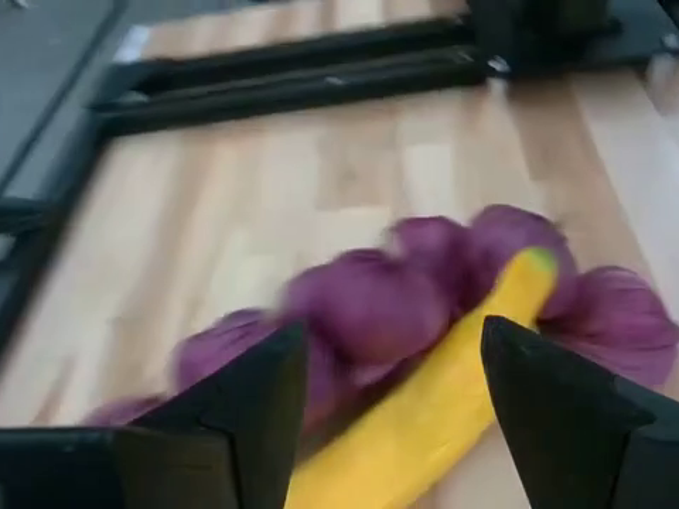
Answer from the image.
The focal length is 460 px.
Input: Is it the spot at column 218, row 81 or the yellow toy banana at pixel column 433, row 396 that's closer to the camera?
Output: The yellow toy banana at pixel column 433, row 396
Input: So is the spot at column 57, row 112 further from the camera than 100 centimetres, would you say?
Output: Yes
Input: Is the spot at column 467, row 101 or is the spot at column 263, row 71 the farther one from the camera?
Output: The spot at column 263, row 71
